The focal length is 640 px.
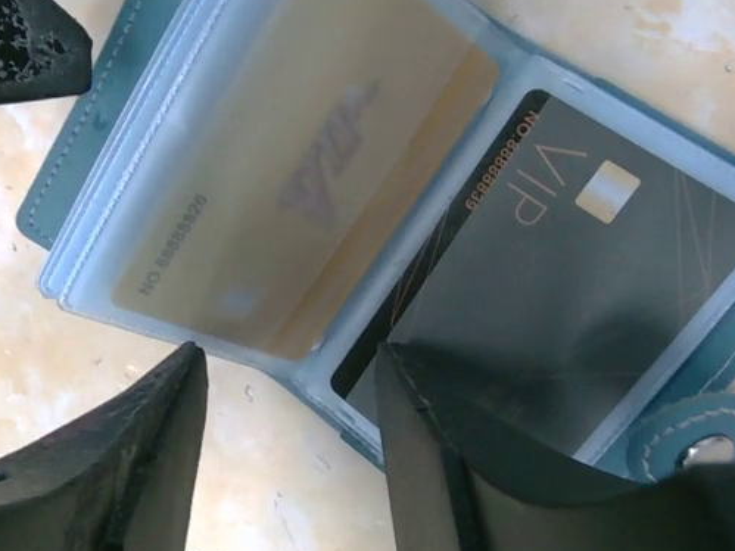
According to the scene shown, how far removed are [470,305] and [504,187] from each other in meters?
0.03

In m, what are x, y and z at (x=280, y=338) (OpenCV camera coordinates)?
(-0.020, 0.014, 0.147)

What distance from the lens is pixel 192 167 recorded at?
4.25 inches

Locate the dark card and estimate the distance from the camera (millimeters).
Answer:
(601,264), 140 millimeters

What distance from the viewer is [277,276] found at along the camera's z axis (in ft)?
0.44

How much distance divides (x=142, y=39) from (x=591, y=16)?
0.10 m

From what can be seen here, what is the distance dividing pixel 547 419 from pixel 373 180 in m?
0.06

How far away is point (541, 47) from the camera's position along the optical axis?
0.485 ft

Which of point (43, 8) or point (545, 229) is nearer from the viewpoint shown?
point (43, 8)

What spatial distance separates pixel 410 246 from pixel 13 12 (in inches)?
3.66

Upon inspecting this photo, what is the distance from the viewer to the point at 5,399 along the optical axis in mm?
202

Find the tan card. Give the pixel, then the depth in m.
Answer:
(307, 159), 0.119 m

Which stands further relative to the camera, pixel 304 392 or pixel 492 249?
pixel 304 392

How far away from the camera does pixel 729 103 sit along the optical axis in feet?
0.45

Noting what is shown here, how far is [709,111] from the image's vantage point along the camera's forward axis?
5.47 inches

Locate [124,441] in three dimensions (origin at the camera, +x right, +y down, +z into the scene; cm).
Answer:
(-3.3, 2.3, 8.5)

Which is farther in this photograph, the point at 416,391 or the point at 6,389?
the point at 6,389

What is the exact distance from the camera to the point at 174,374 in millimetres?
116

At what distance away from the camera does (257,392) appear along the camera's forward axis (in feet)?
0.57
